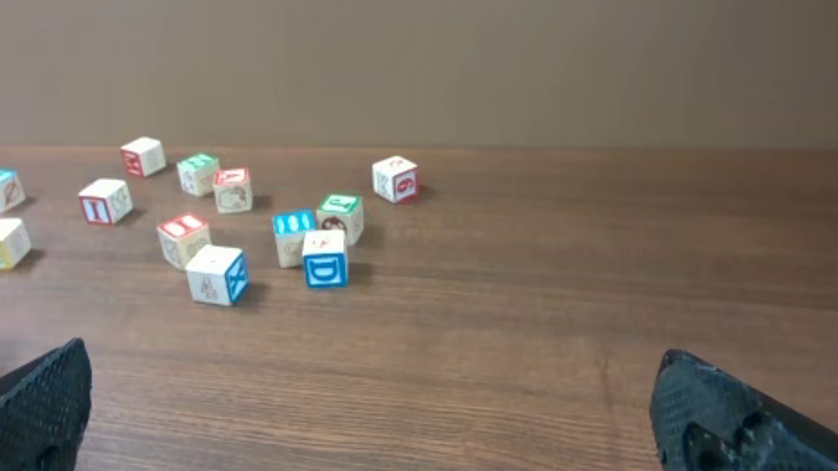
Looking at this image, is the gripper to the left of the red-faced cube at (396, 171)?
yes

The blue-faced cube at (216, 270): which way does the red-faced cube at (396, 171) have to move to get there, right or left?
left

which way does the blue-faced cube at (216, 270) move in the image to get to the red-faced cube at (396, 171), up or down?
up

